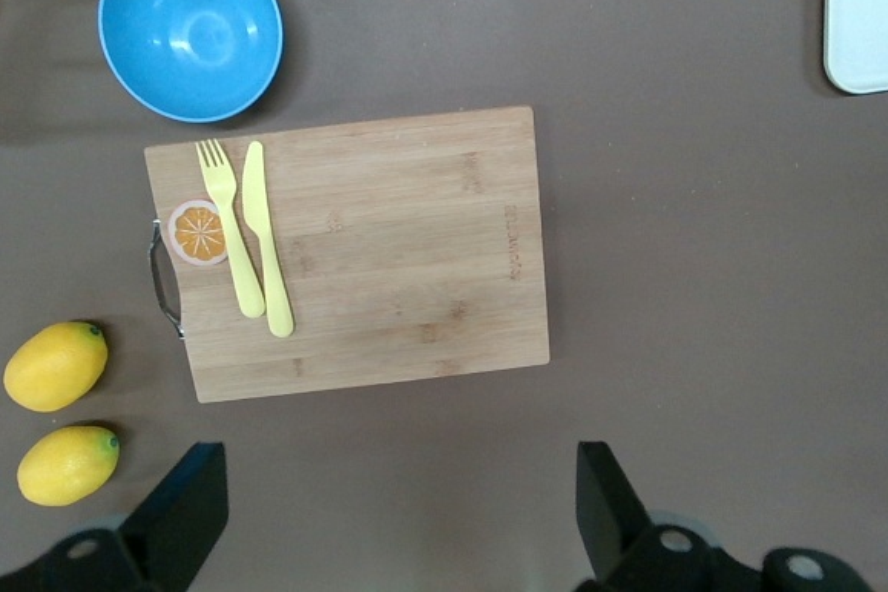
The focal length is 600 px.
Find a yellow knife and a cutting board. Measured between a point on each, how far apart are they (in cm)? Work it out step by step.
Yellow knife: pixel (253, 181), depth ≈ 50.2 cm
Cutting board: pixel (407, 220), depth ≈ 51.8 cm
Difference in the image plane ≈ 13.3 cm
Depth difference = 51.8 - 50.2 = 1.6 cm
Distance = √(difference in the image plane² + depth difference²) = √(13.3² + 1.6²) = 13.4 cm
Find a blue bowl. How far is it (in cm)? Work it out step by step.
Location: (187, 13)
Opposite edges: (98, 28), (281, 28)
Size in the image = 281 - 98 = 183 px
True size ≈ 13.2 cm
Distance from the camera = focal length × true size / size in the image = 600 × 13.2 / 183 = 43.3 cm
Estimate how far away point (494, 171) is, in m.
0.512
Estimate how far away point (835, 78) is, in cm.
51.8
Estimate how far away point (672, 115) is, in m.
0.524
